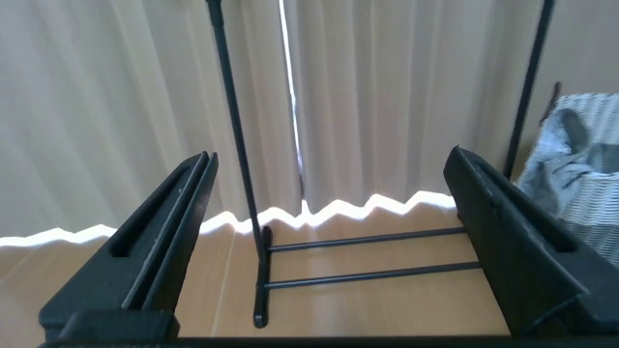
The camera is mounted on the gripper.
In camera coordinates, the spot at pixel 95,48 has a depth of 94 centimeters.
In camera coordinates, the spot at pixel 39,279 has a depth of 112 centimeters.
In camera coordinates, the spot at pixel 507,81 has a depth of 100 centimeters.
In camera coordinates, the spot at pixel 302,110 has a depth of 103 centimeters.
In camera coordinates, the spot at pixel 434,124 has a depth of 109 centimeters.
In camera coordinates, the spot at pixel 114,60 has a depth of 96 centimeters.
